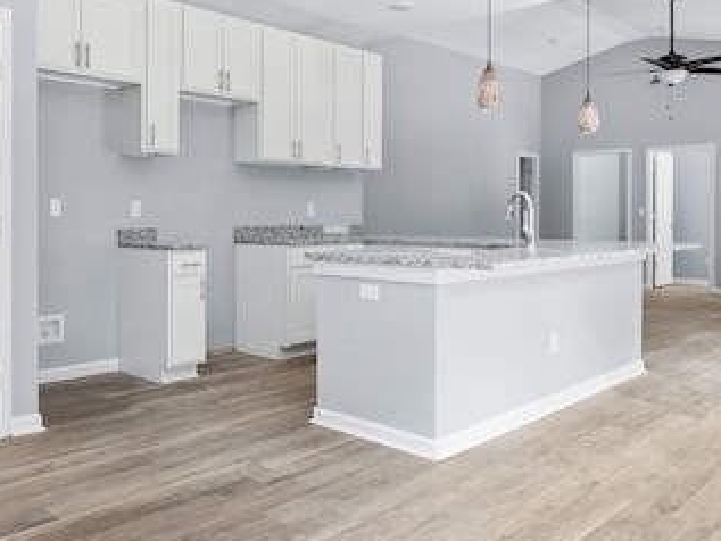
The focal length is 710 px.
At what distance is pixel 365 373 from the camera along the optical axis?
3587mm

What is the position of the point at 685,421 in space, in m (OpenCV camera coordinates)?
(1.71, 0.79, 4.15)

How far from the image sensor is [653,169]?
10.8 meters

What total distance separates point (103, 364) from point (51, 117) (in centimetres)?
171

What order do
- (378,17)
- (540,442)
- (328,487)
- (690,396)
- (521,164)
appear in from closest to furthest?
(328,487) → (540,442) → (690,396) → (378,17) → (521,164)

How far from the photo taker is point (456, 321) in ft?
11.2

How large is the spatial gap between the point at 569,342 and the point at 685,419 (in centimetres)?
69

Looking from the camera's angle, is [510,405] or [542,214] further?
[542,214]

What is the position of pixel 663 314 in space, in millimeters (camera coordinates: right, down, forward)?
(3268, 459, 8413)

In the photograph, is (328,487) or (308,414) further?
(308,414)

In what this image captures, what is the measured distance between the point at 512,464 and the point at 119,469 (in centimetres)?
172

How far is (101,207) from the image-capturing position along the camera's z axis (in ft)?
15.4

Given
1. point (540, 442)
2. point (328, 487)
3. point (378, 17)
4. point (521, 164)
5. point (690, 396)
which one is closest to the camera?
point (328, 487)

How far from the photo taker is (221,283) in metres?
5.54

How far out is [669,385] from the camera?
4.99 m

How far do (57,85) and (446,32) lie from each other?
4.74 metres

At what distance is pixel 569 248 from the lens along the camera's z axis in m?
4.57

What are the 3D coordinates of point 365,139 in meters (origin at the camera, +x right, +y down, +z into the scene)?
(0.02, -1.16, 6.26)

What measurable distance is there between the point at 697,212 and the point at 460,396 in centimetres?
1019

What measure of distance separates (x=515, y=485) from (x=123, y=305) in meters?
2.92

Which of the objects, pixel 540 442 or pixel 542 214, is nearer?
pixel 540 442

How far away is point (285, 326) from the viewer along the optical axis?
208 inches

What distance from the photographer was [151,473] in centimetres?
299
